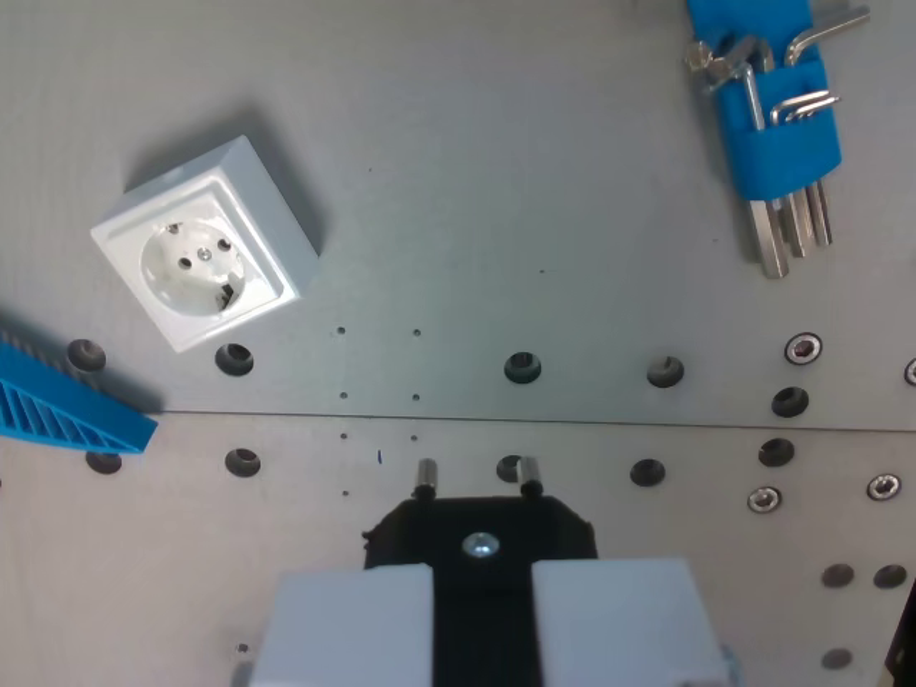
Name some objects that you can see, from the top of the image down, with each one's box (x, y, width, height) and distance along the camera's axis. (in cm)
- blue plastic part: [688, 0, 154, 200]; 35.6 cm
- blue hex key set: [686, 0, 184, 279]; 34.5 cm
- white power socket: [92, 136, 226, 216]; 36.0 cm
- blue plastic part: [0, 342, 157, 112]; 39.7 cm

